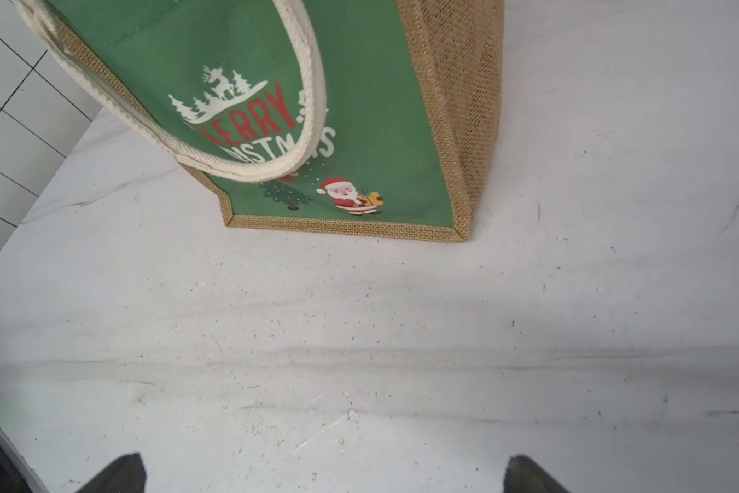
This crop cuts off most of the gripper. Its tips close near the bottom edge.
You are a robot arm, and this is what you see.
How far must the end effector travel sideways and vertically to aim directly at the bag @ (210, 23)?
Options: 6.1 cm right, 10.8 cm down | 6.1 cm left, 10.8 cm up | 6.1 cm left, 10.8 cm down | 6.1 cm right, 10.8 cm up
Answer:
6.1 cm left, 10.8 cm up
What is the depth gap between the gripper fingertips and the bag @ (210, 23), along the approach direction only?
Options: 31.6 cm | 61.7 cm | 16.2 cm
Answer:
16.2 cm
